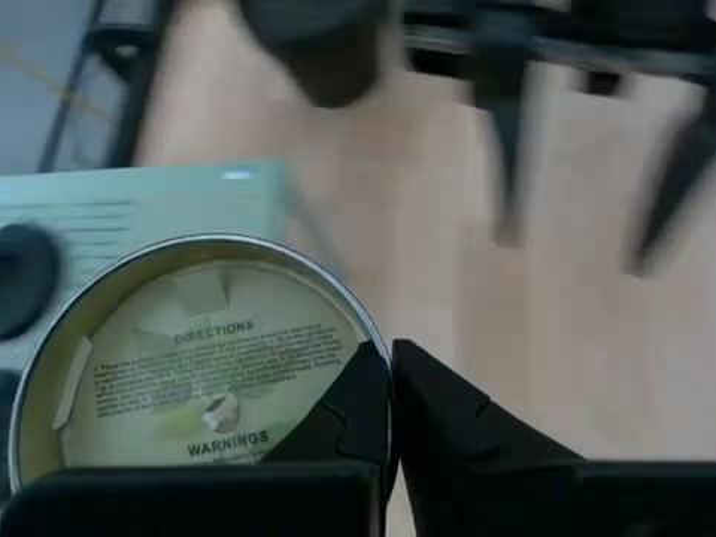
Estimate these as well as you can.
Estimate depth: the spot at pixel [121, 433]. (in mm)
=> The depth is 110 millimeters.
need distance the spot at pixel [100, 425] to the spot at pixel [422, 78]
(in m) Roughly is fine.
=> Close to 0.38 meters.
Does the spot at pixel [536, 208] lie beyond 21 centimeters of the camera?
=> Yes
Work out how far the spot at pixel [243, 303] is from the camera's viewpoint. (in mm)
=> It's roughly 116 millimeters from the lens.
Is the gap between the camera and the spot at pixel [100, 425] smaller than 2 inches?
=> No
